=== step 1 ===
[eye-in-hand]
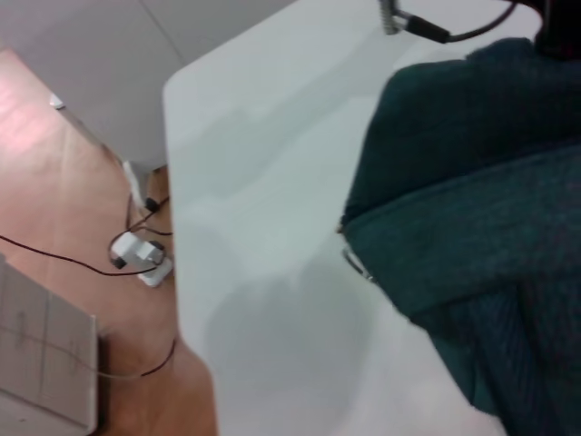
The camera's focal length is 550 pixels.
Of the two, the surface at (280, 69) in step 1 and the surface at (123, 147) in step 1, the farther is the surface at (123, 147) in step 1.
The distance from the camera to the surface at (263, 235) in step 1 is 0.46 meters.
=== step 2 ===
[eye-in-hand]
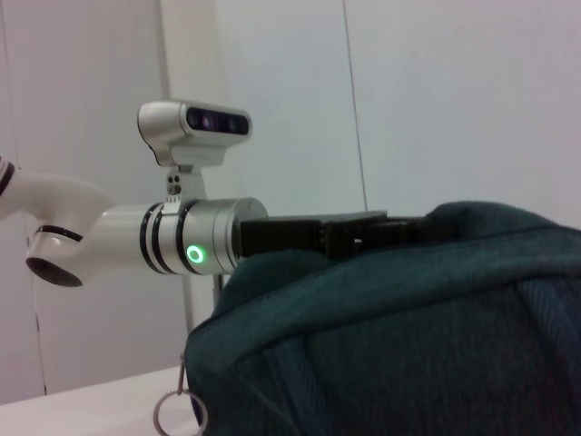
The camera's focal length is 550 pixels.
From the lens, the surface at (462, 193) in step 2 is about 0.61 meters away.
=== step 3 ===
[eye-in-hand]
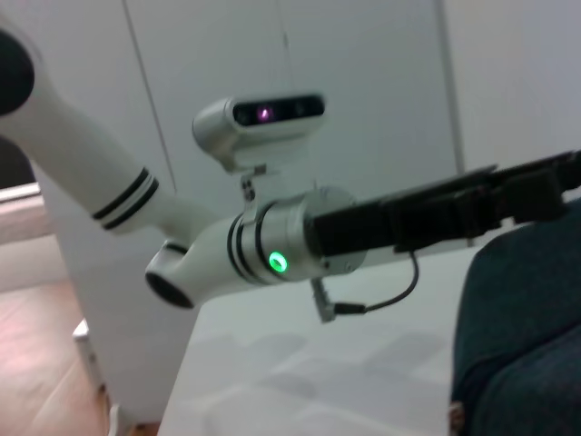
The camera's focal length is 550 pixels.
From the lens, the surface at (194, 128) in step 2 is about 0.38 meters away.
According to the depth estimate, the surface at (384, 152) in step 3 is 1.29 meters from the camera.
